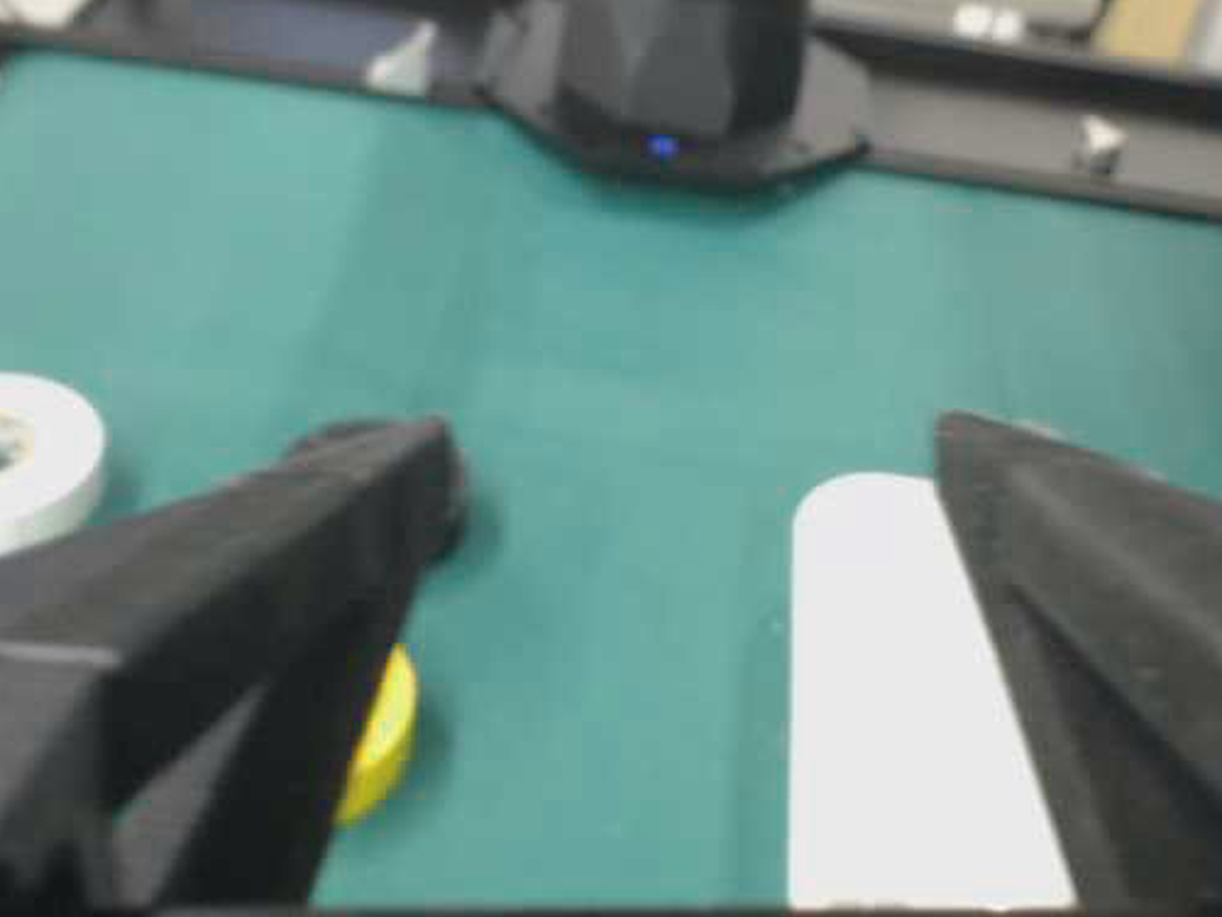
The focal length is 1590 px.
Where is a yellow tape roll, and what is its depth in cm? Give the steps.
Pixel: (387, 747)
Endpoints: (361, 816), (413, 671)
Size in pixels = sqrt((413 - 361)^2 + (816 - 671)^2) = 154 px
Physical size: about 4.2 cm
Distance = focal length * physical size / size in pixels = 1590 * 4.2 / 154 = 43.4 cm
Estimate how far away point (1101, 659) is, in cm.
11.1
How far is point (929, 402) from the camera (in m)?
0.657
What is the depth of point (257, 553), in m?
0.109
